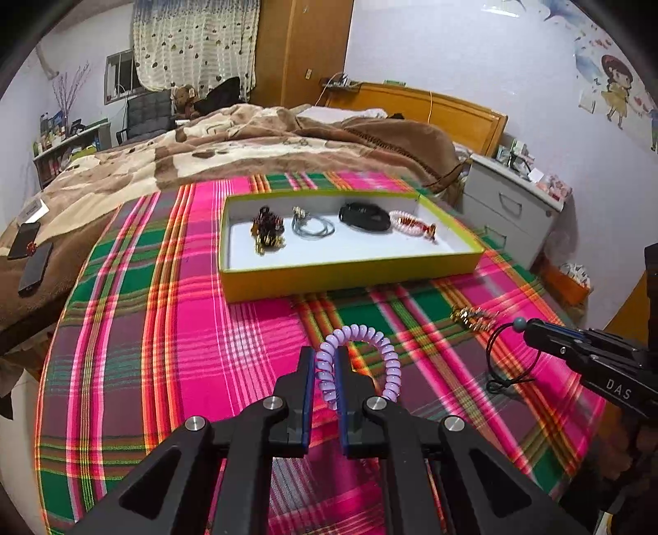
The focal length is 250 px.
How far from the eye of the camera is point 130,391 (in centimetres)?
12.5

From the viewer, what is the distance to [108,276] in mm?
195

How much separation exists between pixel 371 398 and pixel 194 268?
0.690ft

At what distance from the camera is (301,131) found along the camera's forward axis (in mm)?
1063

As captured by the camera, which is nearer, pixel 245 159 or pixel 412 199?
pixel 412 199

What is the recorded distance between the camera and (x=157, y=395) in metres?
0.129

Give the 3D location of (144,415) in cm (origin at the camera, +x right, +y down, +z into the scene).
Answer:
(-11.8, 8.2, 11.6)

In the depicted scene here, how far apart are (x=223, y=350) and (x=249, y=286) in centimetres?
5.3

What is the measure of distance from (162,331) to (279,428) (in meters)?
0.148

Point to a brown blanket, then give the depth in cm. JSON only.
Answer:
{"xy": [247, 140], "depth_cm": 88.8}

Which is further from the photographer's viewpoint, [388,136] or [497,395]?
[388,136]

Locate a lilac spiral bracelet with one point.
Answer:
(370,350)

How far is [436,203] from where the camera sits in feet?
1.415

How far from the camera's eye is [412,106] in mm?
1204

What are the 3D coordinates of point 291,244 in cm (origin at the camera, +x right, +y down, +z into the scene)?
(-3.7, -4.6, 26.6)

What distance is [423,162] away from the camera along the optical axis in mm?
813

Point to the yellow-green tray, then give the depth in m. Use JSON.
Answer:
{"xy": [350, 270], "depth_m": 0.209}

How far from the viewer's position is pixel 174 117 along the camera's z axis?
159.5cm

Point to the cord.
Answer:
[500, 362]

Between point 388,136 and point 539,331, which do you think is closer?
point 539,331

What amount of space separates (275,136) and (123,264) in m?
0.982

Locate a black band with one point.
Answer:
(364, 216)

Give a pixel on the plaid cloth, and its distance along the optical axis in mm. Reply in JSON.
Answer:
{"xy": [185, 329], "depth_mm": 171}
